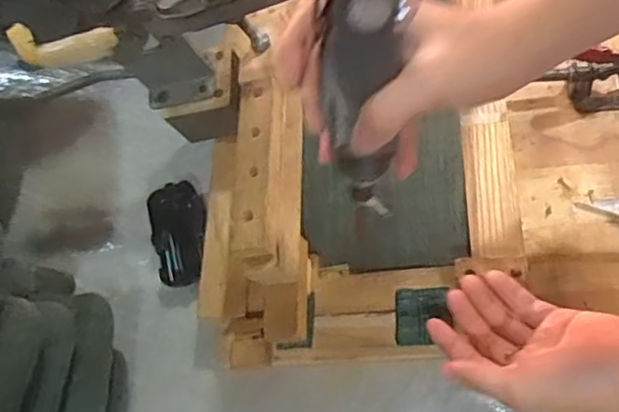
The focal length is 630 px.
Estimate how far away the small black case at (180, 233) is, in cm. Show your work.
Edges: (173, 182), (186, 286)
Real size ~ 11.1 cm
Size in the image = sqrt((186 - 173)**2 + (286 - 182)**2) = 105 px
Distance = focal length * real size / size in the image = 630 * 11.1 / 105 = 66.6 cm
